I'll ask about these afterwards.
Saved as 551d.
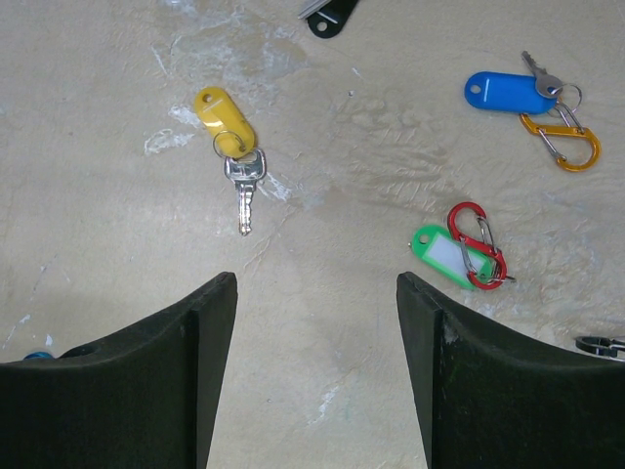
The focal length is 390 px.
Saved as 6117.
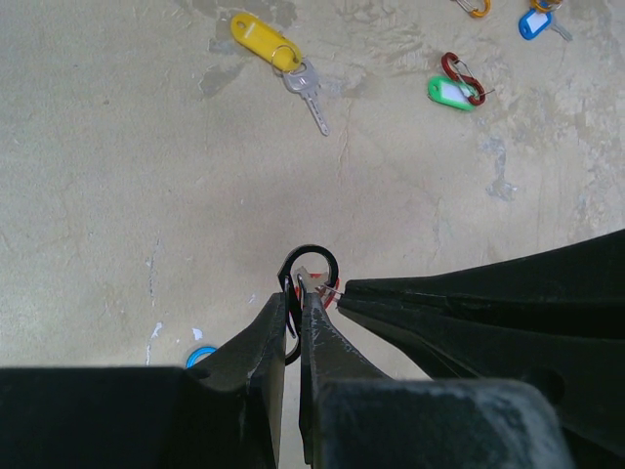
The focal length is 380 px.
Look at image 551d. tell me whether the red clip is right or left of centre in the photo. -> right
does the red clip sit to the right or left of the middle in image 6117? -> right
